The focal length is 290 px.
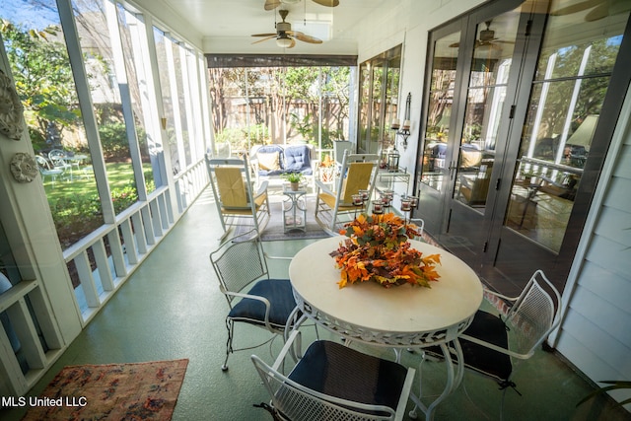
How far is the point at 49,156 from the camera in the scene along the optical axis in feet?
6.09

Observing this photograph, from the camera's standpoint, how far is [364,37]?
5297mm

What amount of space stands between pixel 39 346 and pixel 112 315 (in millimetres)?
485

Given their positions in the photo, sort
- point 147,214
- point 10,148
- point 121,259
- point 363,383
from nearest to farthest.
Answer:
point 363,383 < point 10,148 < point 121,259 < point 147,214

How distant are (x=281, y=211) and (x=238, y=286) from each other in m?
2.63

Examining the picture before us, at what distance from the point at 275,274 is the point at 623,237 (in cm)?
224

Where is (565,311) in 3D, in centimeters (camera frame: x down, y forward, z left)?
(59, 172, -147)

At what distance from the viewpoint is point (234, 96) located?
609 cm

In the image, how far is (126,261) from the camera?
2730 mm

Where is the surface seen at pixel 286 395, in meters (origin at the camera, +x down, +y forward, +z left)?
(0.65, 1.03, 0.10)

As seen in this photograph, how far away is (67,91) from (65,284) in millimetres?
1301

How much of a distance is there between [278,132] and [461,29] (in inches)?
173

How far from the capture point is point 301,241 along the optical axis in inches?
132

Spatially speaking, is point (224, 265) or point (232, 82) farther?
point (232, 82)

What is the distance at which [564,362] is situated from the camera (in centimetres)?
172

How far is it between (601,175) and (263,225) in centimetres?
315

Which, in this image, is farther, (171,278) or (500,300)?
(171,278)

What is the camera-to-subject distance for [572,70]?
1671mm

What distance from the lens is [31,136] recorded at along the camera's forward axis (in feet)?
5.55

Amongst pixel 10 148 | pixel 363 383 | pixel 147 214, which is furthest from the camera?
pixel 147 214

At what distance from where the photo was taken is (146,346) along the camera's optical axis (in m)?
1.86

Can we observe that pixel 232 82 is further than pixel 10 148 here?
Yes

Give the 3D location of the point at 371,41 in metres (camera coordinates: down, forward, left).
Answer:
(-2.85, 4.93, -0.94)
